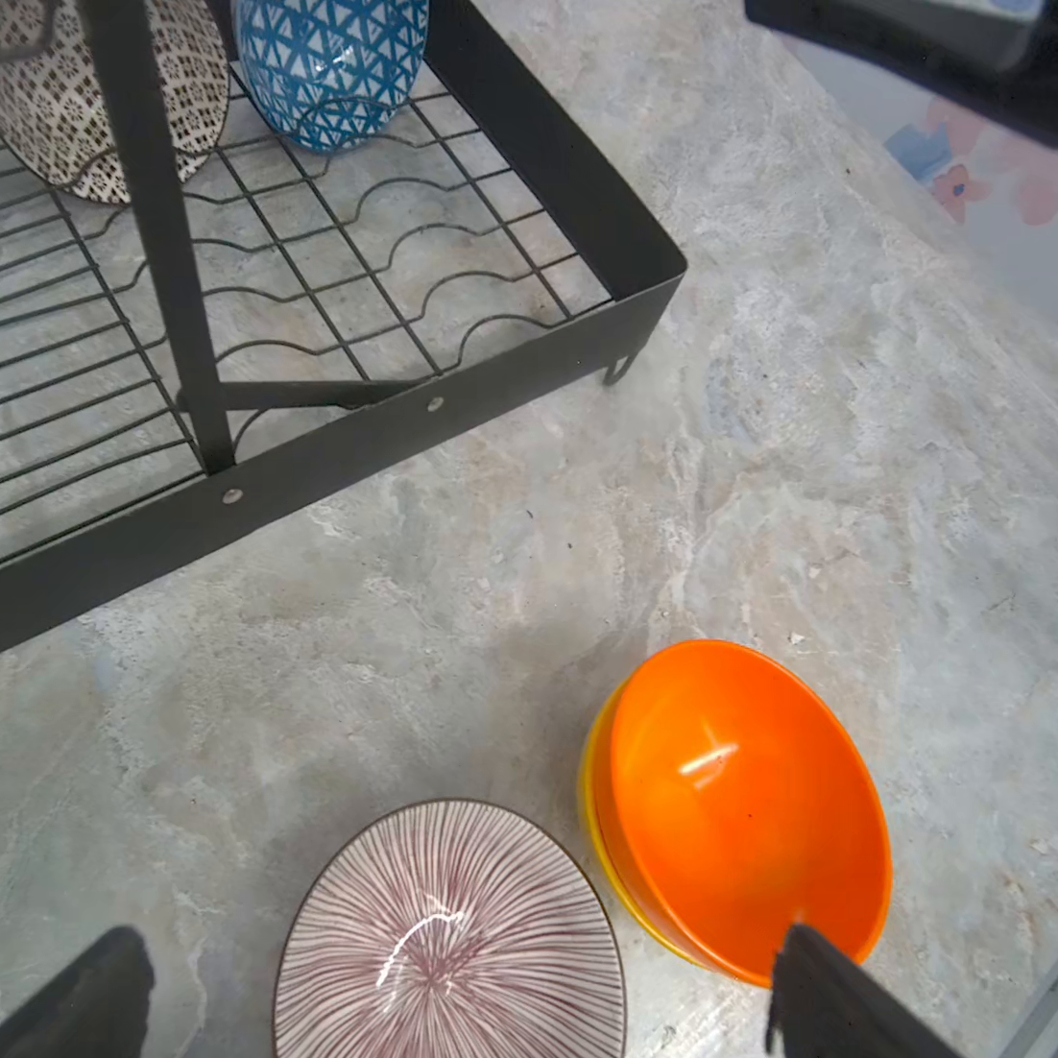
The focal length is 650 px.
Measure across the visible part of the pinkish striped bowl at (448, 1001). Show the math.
True size ≈ 11.3 cm
Edges: (278, 975), (622, 975)
Apparent size = 622 - 278 = 344 px
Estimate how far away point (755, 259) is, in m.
0.454
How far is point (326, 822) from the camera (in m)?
0.274
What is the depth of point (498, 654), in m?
0.315
